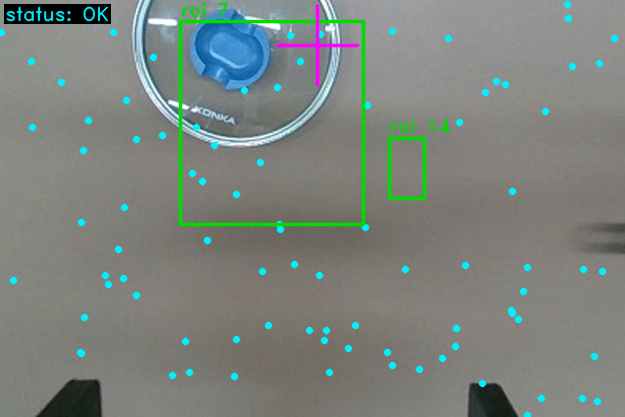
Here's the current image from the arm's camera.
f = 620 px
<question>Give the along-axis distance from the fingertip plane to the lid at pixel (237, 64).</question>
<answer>Still 12.7 in.</answer>
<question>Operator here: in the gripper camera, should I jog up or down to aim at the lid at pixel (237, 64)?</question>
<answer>Camera frame says up.</answer>
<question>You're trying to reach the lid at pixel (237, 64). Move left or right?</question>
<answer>Left for the lid at pixel (237, 64).</answer>
